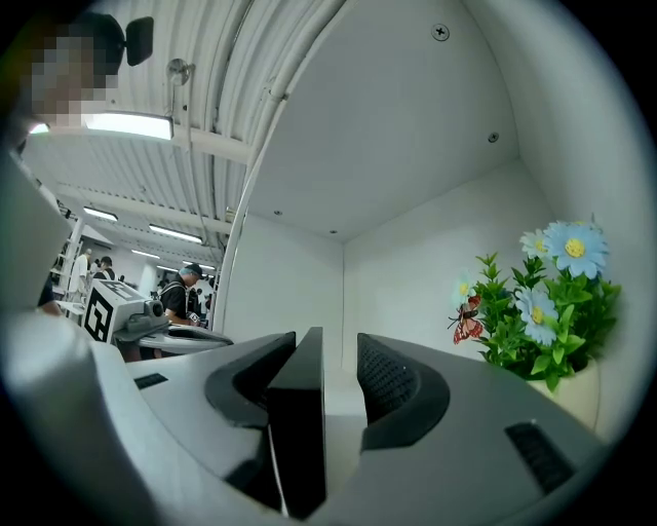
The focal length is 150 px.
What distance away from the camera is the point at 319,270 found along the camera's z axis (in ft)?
1.106

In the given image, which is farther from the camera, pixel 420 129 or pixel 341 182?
pixel 341 182

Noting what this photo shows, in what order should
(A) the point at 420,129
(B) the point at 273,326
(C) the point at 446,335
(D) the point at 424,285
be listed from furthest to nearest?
(B) the point at 273,326 → (D) the point at 424,285 → (C) the point at 446,335 → (A) the point at 420,129

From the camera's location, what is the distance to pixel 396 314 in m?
0.233

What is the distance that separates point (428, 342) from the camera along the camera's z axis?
17.8cm

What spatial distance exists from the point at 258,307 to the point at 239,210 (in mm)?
188

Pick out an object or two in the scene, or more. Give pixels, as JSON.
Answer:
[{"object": "small butterfly ornament", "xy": [469, 324]}]

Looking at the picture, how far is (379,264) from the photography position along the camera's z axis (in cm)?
28.6

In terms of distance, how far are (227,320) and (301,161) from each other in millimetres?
257

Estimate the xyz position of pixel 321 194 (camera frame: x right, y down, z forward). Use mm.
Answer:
(-9, -101, 229)

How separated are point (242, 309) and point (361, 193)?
26.7cm

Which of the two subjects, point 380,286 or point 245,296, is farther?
point 380,286

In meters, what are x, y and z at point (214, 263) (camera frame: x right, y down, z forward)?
(-2.731, 0.082, 3.244)

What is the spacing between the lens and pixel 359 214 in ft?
0.893

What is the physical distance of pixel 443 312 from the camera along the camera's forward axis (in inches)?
6.77

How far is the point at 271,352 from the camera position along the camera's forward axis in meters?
0.071

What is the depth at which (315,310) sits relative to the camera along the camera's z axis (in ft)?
1.009

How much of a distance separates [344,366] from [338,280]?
192 mm
